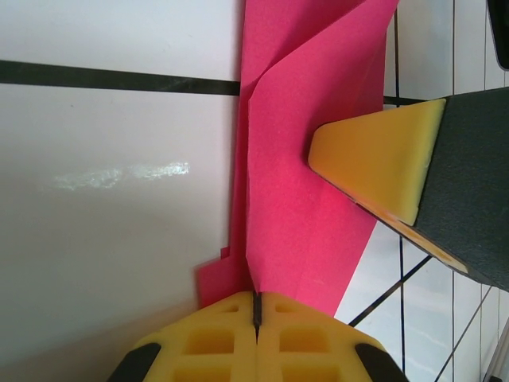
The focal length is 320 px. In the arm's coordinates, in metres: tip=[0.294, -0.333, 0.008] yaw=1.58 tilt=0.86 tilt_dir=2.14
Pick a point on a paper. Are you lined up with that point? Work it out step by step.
Paper: pixel (313, 52)
Spot straight below the gripper: (248, 303)
Offset right in the picture ≈ 0.023 m
Offset up in the picture ≈ 0.080 m
Picture right, in the arm's axes = (cos(yaw), sin(yaw)) = (cos(1.58), sin(1.58)) = (-0.009, 1.000)
Picture up, in the arm's axes = (-sin(yaw), cos(yaw)) = (-1.000, -0.009)
Move = offset right × picture right + offset up × picture up = 0.023 × (-0.009, 1.000) + 0.080 × (-1.000, -0.009) = (-0.080, 0.022) m
Target = tip + move = (0.294, -0.333) + (-0.080, 0.022) = (0.214, -0.311) m
Distance to move = √((-0.080)² + 0.022²) = 0.083 m
Lined up (within 0.02 m)? 0.083 ≥ 0.02, so no
